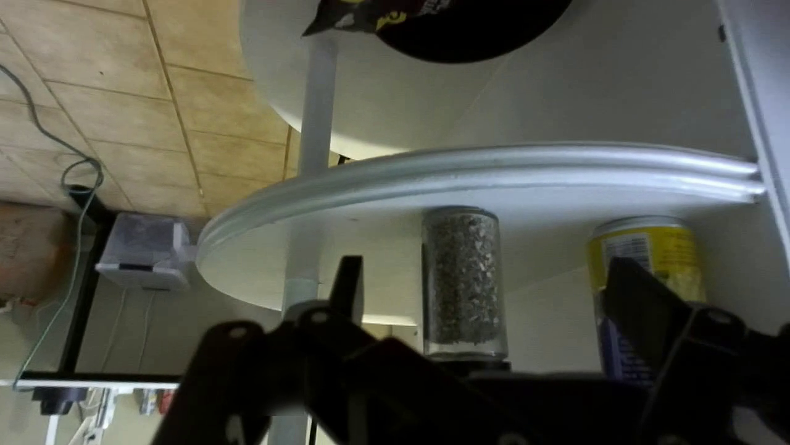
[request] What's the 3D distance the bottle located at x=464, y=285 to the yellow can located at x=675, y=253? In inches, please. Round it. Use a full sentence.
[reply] The estimated distance from the yellow can located at x=675, y=253 to the bottle located at x=464, y=285 is 5in.
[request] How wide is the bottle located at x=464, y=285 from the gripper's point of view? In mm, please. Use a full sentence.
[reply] For the bottle located at x=464, y=285, the width is 41mm.
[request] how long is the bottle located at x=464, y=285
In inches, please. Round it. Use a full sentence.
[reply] In the real world, the longest dimension of the bottle located at x=464, y=285 is about 3in.
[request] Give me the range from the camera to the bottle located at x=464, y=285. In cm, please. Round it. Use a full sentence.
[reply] From where the picture was taken, the bottle located at x=464, y=285 is about 23cm away.
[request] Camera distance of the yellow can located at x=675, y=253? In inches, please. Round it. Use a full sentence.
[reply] The yellow can located at x=675, y=253 appears at a camera distance of 10in.
